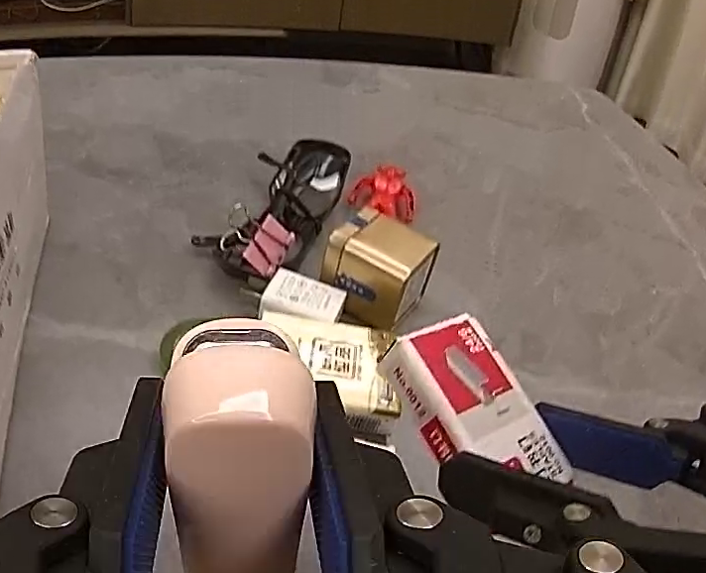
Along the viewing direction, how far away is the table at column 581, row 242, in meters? 0.480 meters
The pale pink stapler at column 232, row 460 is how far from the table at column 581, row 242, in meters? 0.446 meters
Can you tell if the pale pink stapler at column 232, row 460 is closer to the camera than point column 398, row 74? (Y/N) Y
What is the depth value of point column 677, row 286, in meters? 0.461 meters
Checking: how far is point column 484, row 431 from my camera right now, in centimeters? 18.3 centimeters
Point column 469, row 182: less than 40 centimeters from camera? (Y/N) N
